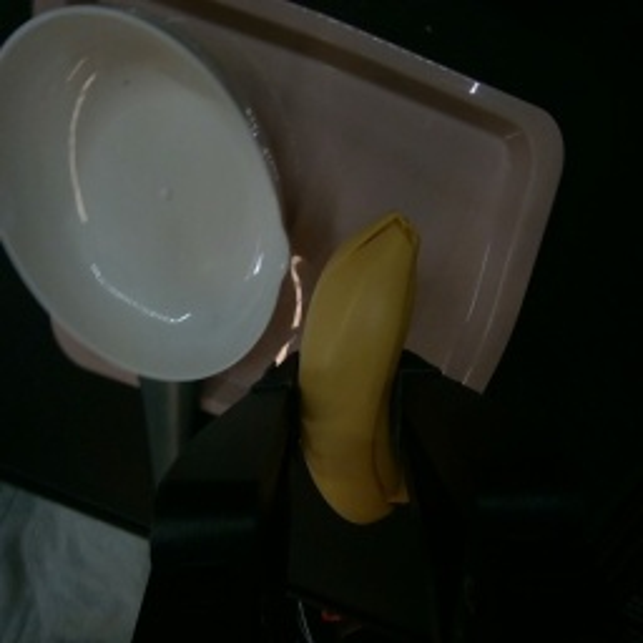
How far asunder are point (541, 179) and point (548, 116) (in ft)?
0.06

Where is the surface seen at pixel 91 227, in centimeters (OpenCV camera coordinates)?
(-11.0, -3.3, 18.6)

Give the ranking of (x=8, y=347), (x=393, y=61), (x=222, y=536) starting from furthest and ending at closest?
(x=8, y=347) → (x=393, y=61) → (x=222, y=536)

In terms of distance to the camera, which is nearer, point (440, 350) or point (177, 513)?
point (177, 513)

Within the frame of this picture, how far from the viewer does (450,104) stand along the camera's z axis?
0.16m

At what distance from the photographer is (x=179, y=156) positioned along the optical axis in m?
0.17

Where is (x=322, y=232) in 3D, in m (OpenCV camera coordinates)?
(0.000, -0.030, 0.183)

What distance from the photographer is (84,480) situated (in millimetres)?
255

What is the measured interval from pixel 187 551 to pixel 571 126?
0.18m

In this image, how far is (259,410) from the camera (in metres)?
0.10

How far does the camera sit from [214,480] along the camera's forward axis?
7.4 centimetres

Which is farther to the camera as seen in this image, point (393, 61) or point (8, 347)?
point (8, 347)

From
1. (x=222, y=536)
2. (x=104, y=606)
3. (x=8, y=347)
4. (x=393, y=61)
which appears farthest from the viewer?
(x=104, y=606)

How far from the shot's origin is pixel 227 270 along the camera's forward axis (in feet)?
0.61

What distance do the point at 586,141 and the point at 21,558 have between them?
403 millimetres

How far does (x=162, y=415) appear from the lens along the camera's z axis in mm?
199

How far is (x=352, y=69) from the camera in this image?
16.1 centimetres

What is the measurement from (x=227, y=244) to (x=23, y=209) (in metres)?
0.09

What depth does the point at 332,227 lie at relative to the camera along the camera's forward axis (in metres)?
0.18

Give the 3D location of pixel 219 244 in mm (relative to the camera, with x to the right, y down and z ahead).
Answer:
(-49, -26, 184)

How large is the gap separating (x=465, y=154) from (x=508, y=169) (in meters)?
0.02

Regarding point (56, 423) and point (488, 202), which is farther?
point (56, 423)

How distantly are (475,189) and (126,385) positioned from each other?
0.20m
